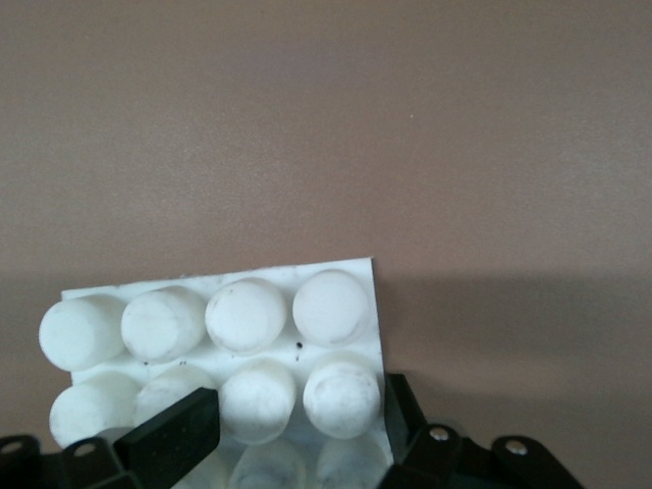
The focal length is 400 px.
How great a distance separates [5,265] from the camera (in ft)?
0.554

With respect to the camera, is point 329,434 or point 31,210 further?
point 31,210

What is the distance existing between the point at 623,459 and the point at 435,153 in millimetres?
140

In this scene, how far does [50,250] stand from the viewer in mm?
167

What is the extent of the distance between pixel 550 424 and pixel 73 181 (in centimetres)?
21.9

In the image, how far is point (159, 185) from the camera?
16.3cm

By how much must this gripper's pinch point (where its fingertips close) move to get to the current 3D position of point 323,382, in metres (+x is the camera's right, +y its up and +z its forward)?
(0.009, 0.013, -0.028)

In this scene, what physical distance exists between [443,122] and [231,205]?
9.1 centimetres

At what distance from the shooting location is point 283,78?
159 mm

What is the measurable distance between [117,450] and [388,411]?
0.087 m

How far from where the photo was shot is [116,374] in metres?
0.155

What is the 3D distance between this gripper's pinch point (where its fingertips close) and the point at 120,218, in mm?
105

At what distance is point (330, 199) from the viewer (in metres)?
0.158

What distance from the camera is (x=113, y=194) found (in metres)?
0.165

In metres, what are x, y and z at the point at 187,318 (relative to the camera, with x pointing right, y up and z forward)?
(-0.051, -0.026, 0.141)

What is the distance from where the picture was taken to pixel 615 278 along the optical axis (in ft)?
0.494

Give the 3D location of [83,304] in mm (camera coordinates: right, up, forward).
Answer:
(-91, -21, 144)

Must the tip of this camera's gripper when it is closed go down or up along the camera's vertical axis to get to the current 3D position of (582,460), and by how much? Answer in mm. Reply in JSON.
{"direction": "down", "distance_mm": 24}

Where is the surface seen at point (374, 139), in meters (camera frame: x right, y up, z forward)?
(0.018, 0.042, 0.156)

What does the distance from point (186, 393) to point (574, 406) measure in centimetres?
14.8

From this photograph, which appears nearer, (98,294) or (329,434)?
(329,434)

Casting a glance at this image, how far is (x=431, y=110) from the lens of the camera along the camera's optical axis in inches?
6.09

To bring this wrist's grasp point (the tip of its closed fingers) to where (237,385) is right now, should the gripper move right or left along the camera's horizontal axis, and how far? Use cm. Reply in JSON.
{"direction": "left", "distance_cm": 2.1}

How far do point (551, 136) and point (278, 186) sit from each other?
0.109 m
